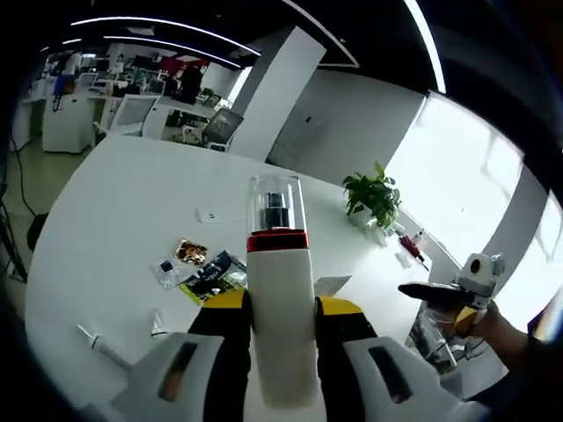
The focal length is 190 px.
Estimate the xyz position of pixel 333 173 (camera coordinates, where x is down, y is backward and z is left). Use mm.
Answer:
(-595, -2849, -775)

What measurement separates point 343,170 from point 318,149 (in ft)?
2.118

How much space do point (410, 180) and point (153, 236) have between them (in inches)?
103.10

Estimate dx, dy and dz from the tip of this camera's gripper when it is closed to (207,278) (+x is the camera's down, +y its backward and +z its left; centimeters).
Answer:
(8.0, -19.8, 14.9)

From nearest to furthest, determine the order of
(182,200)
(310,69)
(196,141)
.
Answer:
(182,200), (196,141), (310,69)

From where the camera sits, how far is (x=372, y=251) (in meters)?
0.818

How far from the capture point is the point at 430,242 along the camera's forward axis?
1.737 m

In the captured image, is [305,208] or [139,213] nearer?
[139,213]

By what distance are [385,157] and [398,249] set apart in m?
1.650

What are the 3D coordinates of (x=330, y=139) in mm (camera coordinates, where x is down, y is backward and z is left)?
(-1207, -2906, -762)

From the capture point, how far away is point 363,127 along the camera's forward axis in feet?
8.115

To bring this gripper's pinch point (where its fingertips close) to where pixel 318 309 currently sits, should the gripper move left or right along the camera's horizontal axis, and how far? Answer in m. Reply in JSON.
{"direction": "right", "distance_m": 0.021}

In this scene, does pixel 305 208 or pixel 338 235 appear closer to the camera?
pixel 338 235

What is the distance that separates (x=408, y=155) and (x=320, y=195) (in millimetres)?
1820

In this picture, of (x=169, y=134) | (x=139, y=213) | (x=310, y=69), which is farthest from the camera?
(x=169, y=134)

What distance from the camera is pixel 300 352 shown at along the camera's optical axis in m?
0.080

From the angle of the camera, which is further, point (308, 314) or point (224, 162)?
point (224, 162)

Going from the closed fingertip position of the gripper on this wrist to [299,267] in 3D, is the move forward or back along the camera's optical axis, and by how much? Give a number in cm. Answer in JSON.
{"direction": "back", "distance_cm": 2.9}

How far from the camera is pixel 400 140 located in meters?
2.072

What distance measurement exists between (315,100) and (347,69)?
0.959 metres

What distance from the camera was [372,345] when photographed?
52mm

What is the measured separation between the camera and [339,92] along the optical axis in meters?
2.784

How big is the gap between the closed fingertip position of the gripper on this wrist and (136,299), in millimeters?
272

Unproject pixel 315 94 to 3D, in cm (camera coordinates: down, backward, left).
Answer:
(-232.3, -314.8, -60.3)

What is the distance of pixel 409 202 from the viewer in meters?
2.034

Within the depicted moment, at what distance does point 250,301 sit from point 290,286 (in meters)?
0.026

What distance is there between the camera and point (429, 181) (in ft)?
5.979
